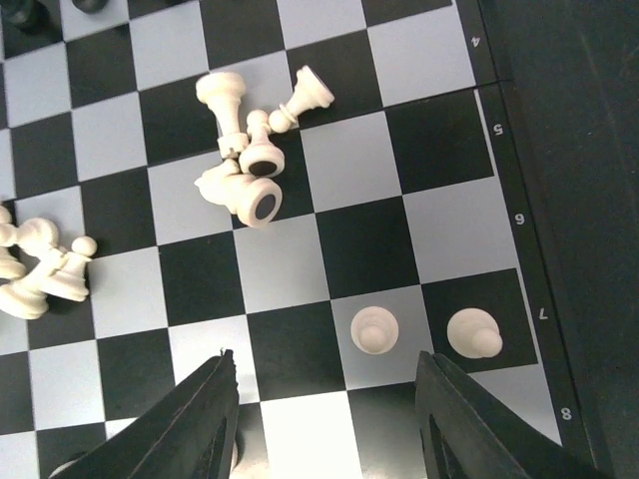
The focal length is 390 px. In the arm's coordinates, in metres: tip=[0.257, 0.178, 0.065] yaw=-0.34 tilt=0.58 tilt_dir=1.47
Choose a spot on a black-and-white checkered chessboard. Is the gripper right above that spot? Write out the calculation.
Black-and-white checkered chessboard: at (400, 215)
Going straight down, the gripper lands at: (344, 349)
Gap right in the picture ≈ 0.020 m
Gap up in the picture ≈ 0.046 m
Picture right, in the arm's axes = (cos(yaw), sin(yaw)) = (cos(-0.34), sin(-0.34)) = (0.943, -0.333)
Picture up, in the arm's axes = (-sin(yaw), cos(yaw)) = (0.333, 0.943)
Move = gap right × picture right + gap up × picture up = 0.020 × (0.943, -0.333) + 0.046 × (0.333, 0.943) = (0.034, 0.037) m
Target = tip + move = (0.257, 0.178) + (0.034, 0.037) = (0.291, 0.215) m
Distance to move = √(0.034² + 0.037²) = 0.050 m
Lined up (within 0.02 m)? 0.050 ≥ 0.02, so no
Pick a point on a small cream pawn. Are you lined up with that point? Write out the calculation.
Small cream pawn: at (312, 94)
Going straight down, the gripper lands at: (344, 349)
Gap right in the picture ≈ -0.010 m
Gap up in the picture ≈ 0.088 m
Picture right, in the arm's axes = (cos(yaw), sin(yaw)) = (cos(-0.34), sin(-0.34)) = (0.943, -0.333)
Picture up, in the arm's axes = (-sin(yaw), cos(yaw)) = (0.333, 0.943)
Move = gap right × picture right + gap up × picture up = -0.010 × (0.943, -0.333) + 0.088 × (0.333, 0.943) = (0.020, 0.086) m
Target = tip + move = (0.257, 0.178) + (0.020, 0.086) = (0.277, 0.264) m
Distance to move = √(0.020² + 0.086²) = 0.088 m
Lined up (within 0.02 m)? 0.088 ≥ 0.02, so no
